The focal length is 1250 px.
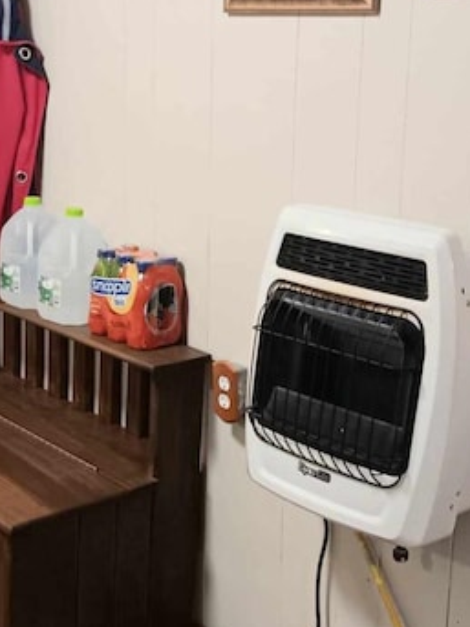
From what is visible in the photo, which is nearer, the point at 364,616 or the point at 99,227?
the point at 364,616

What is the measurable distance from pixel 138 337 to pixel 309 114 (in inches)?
25.0

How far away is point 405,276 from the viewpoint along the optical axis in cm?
214

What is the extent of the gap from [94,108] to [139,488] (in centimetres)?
92

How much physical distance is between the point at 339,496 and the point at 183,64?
1011mm

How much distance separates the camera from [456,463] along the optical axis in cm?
215

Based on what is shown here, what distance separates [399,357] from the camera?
6.97ft

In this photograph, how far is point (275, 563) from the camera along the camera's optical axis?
271 centimetres

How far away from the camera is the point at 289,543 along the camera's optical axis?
2669mm

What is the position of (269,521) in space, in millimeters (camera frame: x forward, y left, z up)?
(2708, -73, -449)

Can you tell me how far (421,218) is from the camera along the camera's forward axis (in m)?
2.29

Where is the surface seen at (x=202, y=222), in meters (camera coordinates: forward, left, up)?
(2.73, 0.07, 0.20)

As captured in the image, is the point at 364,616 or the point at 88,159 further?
the point at 88,159

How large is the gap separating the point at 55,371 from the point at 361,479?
118cm

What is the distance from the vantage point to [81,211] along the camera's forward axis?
118 inches

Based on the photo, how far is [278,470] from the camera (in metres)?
2.36

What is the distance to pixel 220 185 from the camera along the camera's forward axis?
8.74 feet

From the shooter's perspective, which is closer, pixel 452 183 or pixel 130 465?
pixel 452 183

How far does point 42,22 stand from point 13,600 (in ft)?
4.67

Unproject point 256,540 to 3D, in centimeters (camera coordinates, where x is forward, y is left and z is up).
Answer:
(275, -5, -50)

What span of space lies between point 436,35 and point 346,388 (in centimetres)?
63
